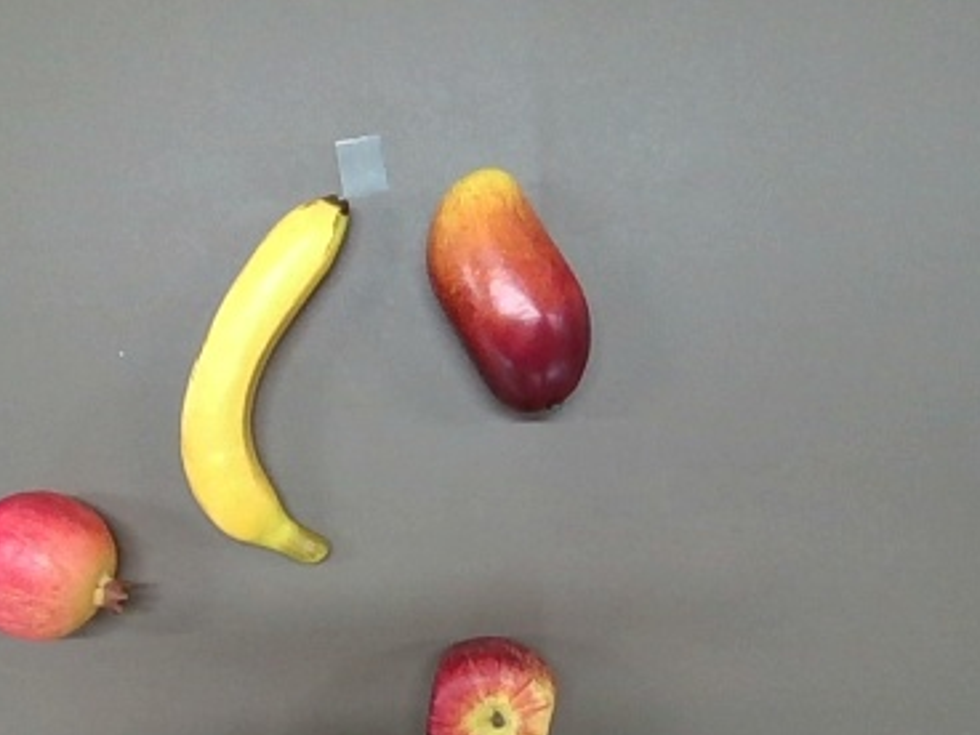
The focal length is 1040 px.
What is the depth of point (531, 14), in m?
0.523
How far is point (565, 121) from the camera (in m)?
0.529
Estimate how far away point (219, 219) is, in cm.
54.8
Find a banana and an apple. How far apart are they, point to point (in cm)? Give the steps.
Banana: pixel (288, 262), depth: about 51.6 cm
Apple: pixel (491, 707), depth: about 50.6 cm
Difference across the image: about 24.2 cm
Depth difference = 51.6 - 50.6 = 1.0 cm
Total distance = sqrt(difference across the image^2 + depth difference^2) = sqrt(24.2^2 + 1.0^2) = 24.2 cm
